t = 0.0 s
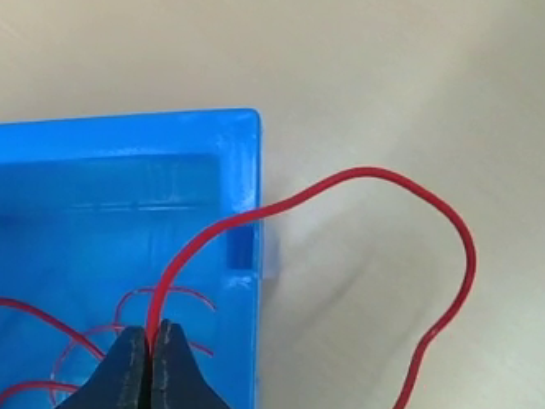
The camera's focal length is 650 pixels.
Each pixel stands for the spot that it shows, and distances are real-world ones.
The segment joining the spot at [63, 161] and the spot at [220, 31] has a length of 13.8 cm.
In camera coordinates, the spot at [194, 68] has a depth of 29.2 cm.
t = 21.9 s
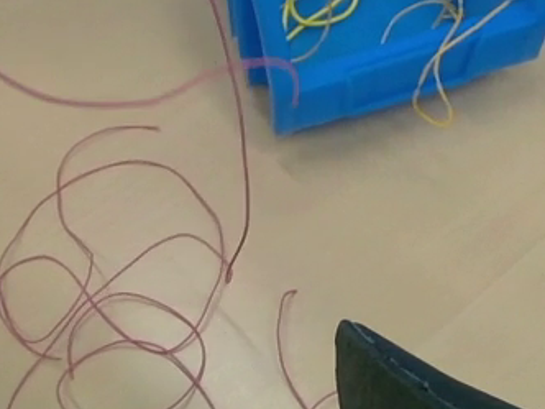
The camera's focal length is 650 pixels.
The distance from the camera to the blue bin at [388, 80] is 36.3 cm.
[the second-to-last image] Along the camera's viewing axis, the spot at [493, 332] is 27.4 cm out.
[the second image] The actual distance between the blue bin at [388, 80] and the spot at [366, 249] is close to 9.0 cm.
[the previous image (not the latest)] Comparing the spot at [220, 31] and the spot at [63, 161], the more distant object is the spot at [220, 31].
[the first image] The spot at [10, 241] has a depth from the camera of 28.3 cm.
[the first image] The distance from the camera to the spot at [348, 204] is 28.3 cm.
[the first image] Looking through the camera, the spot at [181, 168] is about 19.4 cm away.
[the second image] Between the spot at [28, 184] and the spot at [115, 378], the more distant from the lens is the spot at [28, 184].
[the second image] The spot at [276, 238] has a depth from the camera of 35.9 cm.
